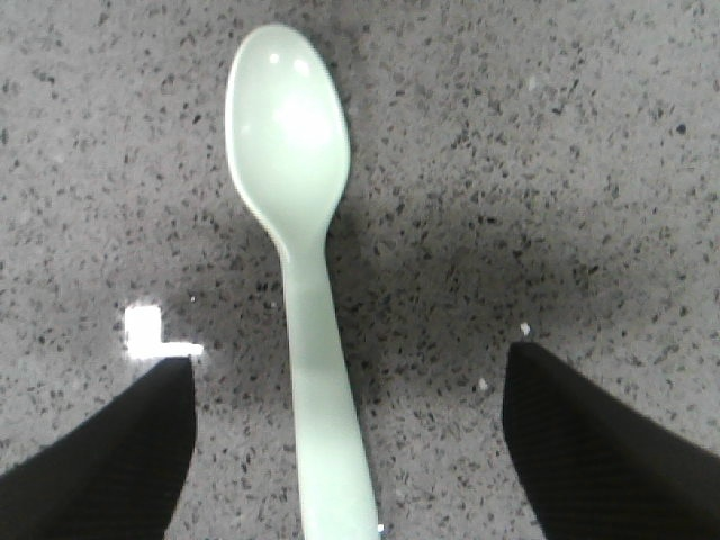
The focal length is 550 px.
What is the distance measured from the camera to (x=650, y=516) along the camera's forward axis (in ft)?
0.228

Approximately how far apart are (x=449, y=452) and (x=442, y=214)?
71 mm

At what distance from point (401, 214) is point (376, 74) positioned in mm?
40

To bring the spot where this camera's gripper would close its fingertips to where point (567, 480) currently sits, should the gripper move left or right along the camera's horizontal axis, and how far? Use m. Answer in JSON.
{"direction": "right", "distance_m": 0.036}

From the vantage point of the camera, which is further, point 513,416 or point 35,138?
point 35,138

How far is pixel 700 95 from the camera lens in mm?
161

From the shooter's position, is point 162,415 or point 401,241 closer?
point 162,415

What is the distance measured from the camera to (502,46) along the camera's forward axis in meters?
0.157

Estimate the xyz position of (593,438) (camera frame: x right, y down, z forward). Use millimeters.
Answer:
(37, 29, 85)

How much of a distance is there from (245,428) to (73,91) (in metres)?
0.106

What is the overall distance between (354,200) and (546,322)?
0.066 meters

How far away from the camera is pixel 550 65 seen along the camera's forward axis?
158 millimetres

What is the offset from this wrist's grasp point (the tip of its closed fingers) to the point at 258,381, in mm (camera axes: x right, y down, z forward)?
(-26, 9, 41)

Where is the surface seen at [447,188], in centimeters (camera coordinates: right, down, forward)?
(2.8, -1.7, 16.0)

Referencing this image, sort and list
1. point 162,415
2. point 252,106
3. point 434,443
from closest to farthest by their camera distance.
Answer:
point 162,415
point 252,106
point 434,443

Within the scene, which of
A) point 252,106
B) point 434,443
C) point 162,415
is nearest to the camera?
point 162,415

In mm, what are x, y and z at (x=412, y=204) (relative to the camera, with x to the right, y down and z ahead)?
(18, -12, 160)

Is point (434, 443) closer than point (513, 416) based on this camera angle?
No

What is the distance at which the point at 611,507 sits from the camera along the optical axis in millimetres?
79

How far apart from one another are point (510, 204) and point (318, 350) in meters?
0.069

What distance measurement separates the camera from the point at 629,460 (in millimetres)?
77

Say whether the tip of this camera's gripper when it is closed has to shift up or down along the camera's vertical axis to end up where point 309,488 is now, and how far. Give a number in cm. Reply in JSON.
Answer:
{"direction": "down", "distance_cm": 3.8}

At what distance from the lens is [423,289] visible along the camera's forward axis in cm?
16.2

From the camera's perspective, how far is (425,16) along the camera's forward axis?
0.155 m

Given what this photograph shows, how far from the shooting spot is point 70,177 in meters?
0.155

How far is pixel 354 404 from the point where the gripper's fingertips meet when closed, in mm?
46
